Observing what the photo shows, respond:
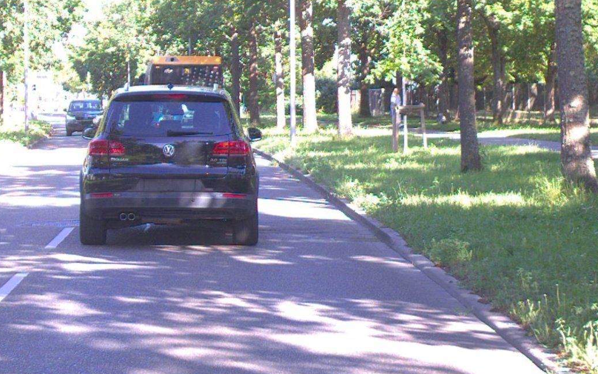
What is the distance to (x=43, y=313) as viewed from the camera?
13.9 meters

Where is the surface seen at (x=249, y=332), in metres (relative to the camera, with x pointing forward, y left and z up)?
(12.96, 0.32, -0.94)

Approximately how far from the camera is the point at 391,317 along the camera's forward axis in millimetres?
14039

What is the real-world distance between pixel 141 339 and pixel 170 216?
6931 millimetres

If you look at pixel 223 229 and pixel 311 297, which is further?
pixel 223 229

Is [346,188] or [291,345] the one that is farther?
[346,188]

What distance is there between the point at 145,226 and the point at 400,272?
3.39 m

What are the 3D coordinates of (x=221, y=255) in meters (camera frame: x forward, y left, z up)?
(19.04, 0.75, -0.66)

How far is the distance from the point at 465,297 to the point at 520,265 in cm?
81

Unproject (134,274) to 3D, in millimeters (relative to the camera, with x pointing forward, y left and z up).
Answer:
(17013, 1417, -744)

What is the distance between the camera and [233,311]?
14.1 m

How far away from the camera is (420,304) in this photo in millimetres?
14900

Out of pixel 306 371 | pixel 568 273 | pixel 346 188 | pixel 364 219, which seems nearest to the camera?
pixel 306 371

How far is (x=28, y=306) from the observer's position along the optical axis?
1427 centimetres

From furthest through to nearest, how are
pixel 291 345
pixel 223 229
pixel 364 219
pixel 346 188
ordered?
pixel 346 188 → pixel 364 219 → pixel 223 229 → pixel 291 345

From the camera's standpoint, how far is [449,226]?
19493mm

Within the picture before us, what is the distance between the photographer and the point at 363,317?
13930 millimetres

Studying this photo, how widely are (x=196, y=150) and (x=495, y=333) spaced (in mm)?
6727

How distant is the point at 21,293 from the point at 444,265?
435 cm

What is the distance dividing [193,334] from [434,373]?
2.21 m

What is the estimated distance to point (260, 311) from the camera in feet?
46.4

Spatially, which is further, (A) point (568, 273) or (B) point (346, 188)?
(B) point (346, 188)

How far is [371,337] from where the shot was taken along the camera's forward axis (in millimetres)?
12818
